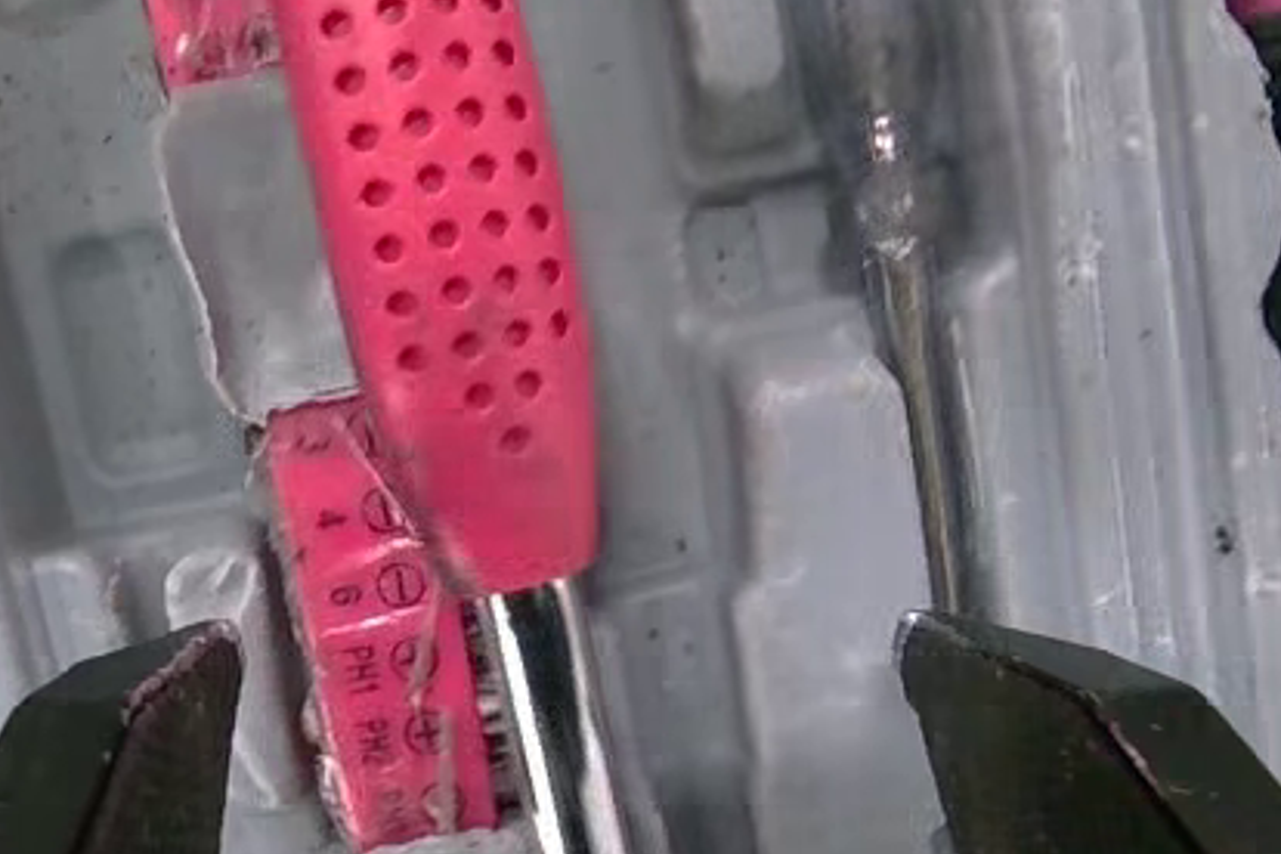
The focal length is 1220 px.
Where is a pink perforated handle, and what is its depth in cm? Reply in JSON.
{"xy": [419, 100], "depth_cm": 10.5}
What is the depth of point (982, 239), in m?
0.117
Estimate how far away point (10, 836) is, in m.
0.067
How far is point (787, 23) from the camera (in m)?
0.118
